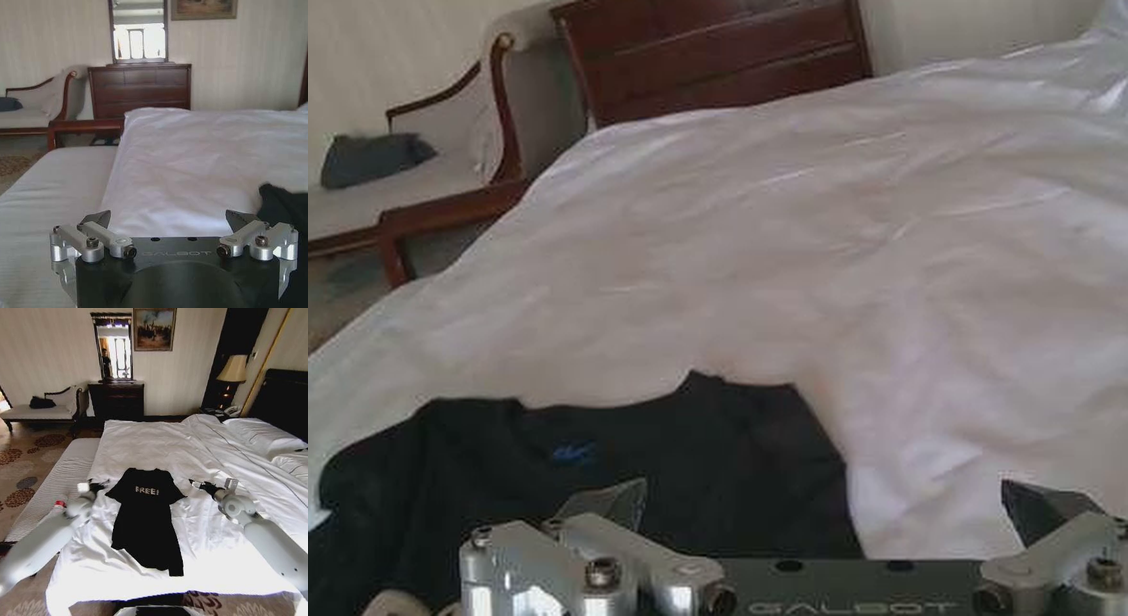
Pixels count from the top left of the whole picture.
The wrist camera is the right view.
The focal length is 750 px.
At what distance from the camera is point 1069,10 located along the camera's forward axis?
2988 millimetres

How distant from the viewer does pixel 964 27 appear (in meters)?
3.107

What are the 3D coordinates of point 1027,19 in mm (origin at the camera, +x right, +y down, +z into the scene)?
(1293, -1205, 3038)

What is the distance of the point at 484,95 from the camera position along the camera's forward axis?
2984mm

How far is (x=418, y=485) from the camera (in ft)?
1.812

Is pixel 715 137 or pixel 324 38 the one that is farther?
pixel 324 38

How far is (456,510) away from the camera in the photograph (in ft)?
1.733

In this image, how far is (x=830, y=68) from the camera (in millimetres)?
2844

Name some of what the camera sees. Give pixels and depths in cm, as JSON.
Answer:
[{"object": "T-shirt", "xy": [571, 468], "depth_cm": 55.0}]

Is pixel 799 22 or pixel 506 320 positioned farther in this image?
pixel 799 22

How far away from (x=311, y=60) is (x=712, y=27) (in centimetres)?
213.3

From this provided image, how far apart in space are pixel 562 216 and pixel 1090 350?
814mm

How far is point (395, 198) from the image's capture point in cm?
318.0

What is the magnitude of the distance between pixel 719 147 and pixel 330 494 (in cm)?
84.1

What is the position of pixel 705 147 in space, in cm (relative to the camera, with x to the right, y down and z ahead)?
(-1.8, -26.9, 127.1)

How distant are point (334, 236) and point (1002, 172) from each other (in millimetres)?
3224

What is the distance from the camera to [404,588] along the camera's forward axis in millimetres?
473

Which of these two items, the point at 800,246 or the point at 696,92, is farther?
the point at 696,92
